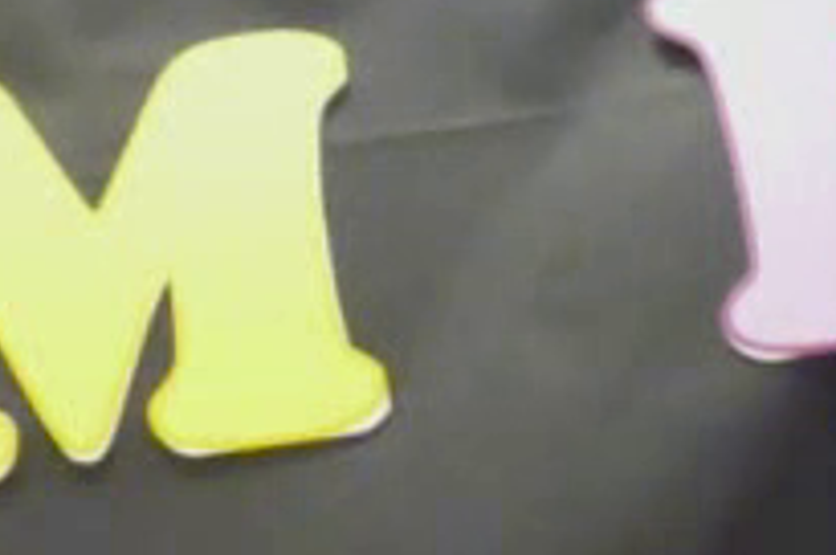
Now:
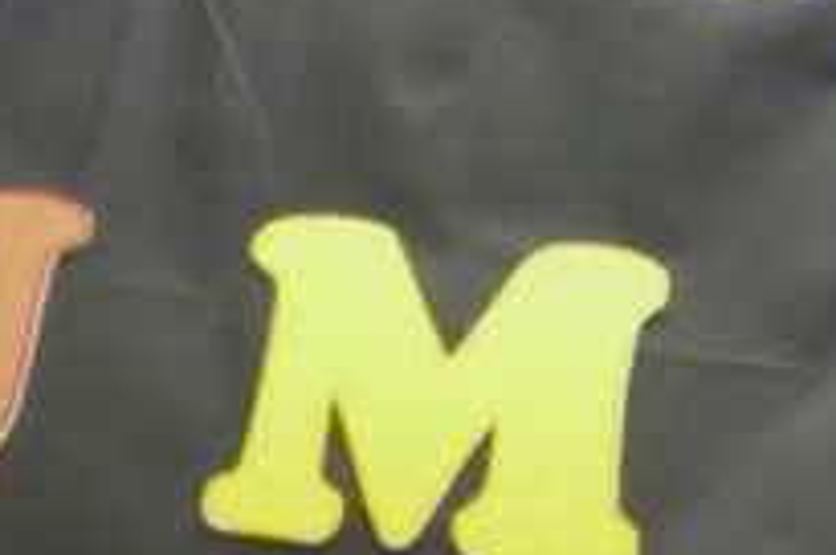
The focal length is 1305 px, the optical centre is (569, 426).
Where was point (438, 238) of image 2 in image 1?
[53, 78]
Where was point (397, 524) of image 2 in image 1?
[85, 432]
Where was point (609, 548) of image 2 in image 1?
[351, 393]
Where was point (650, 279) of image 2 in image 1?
[319, 57]
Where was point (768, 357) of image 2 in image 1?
[488, 111]
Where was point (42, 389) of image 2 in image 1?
out of view
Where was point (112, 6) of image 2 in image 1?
out of view
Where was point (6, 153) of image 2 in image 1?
out of view
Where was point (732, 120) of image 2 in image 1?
out of view
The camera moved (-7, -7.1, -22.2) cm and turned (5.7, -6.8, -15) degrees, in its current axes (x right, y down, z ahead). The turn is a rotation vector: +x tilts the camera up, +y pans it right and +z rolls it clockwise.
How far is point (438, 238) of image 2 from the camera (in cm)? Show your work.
In image 1: (53, 78)
Lens distortion: too large to triangulate
Estimated depth ≈ 104.9 cm
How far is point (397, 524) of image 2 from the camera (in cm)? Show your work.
In image 1: (85, 432)
Lens distortion: too large to triangulate
Estimated depth ≈ 100.3 cm
